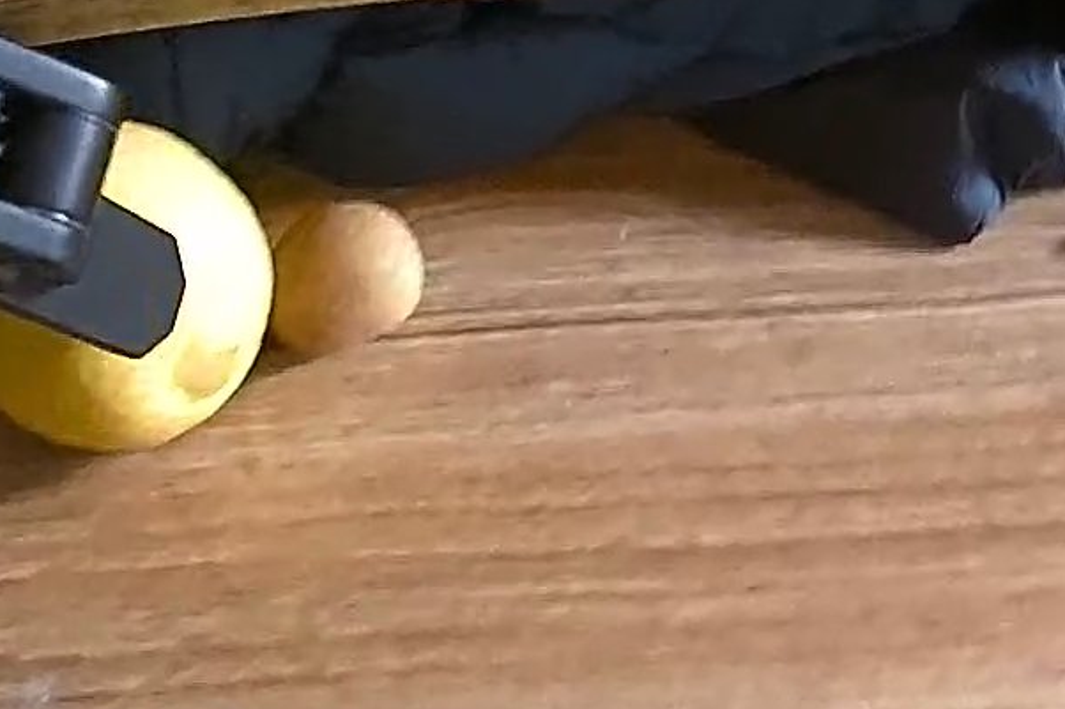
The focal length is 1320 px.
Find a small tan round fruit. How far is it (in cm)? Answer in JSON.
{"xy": [344, 266], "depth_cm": 22.1}
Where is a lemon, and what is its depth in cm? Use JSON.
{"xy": [99, 402], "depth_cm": 19.1}
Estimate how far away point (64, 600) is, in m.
0.200
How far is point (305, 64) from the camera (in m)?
0.235
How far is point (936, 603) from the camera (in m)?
0.203
